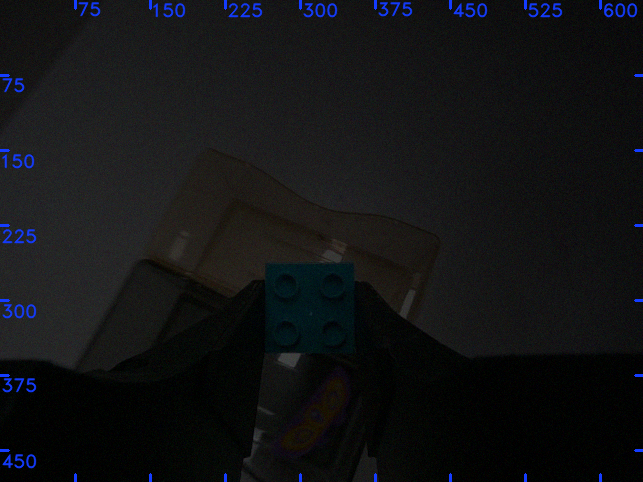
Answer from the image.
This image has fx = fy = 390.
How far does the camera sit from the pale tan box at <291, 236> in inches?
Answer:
About 11.8 inches.
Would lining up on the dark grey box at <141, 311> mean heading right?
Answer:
No.
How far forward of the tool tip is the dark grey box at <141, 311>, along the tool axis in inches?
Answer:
About 1.6 inches.
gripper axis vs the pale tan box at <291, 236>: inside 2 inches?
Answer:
No.
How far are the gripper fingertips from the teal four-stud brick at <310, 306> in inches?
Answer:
About 0.6 inches.
